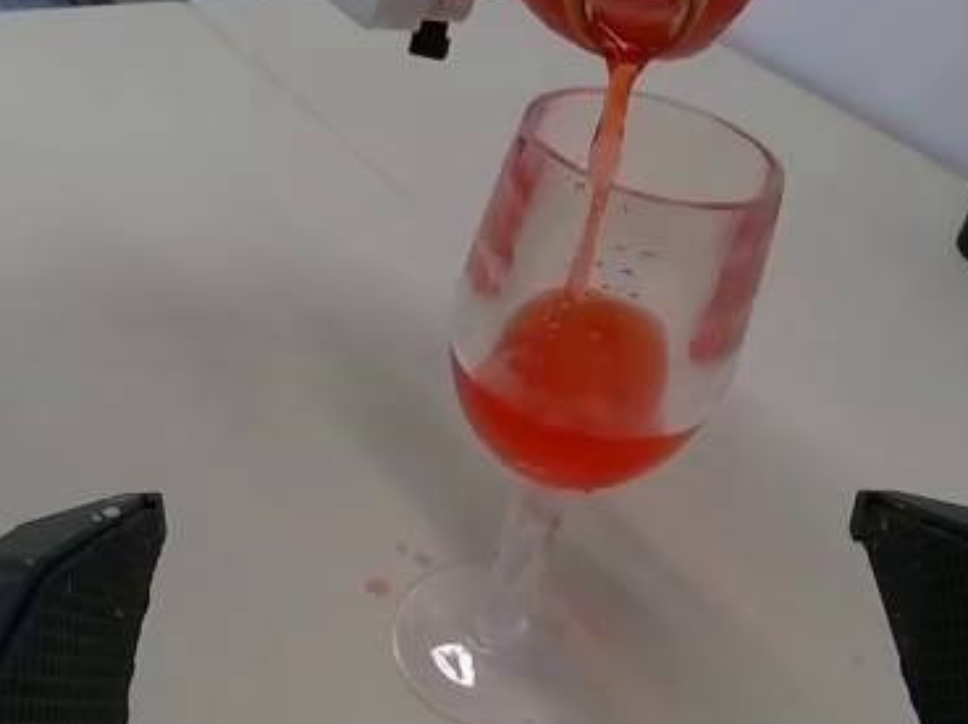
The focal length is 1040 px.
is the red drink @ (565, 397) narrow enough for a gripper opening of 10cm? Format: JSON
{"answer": true}

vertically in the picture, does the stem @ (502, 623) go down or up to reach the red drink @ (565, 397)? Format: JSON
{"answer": "up"}

